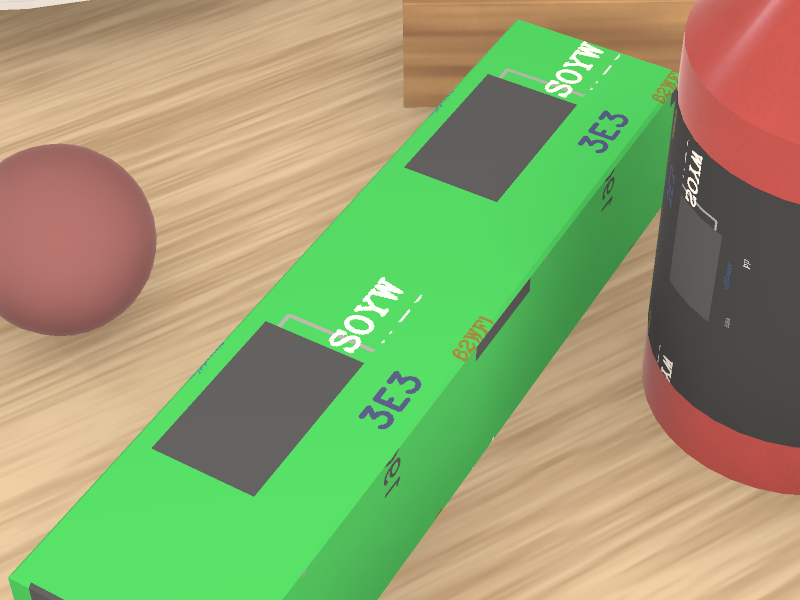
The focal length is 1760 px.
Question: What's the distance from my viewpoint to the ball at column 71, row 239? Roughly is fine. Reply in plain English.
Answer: Depth: 373 mm.

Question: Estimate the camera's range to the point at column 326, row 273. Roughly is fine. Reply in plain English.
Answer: Roughly 360 mm.

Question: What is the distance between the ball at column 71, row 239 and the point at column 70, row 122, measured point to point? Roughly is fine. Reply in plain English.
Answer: My estimate is 92 mm.

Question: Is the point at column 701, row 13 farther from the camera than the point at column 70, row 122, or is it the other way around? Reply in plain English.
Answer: I'd go with the point at column 70, row 122.

